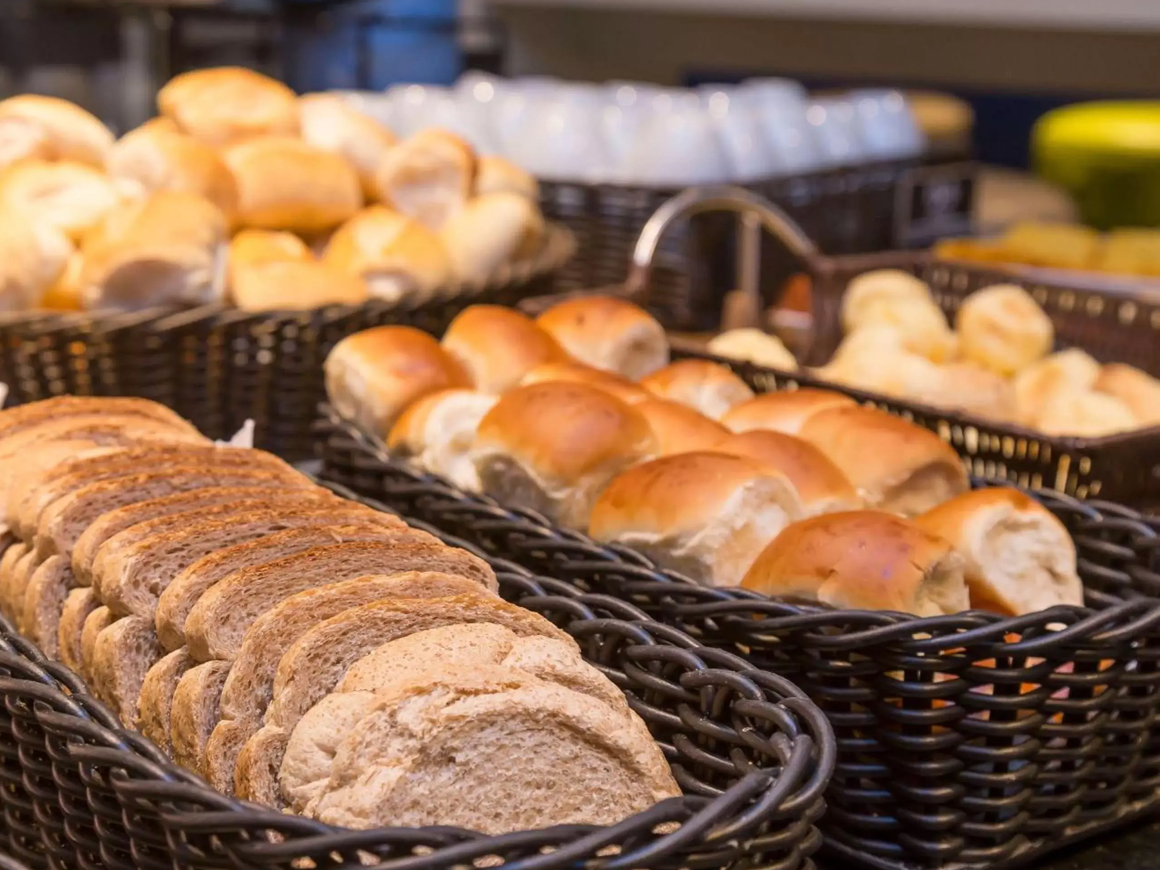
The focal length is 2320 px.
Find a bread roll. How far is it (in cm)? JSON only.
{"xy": [861, 565], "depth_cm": 84.8}
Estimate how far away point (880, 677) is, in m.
0.811
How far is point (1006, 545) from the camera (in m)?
0.910
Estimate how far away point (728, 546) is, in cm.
89.6
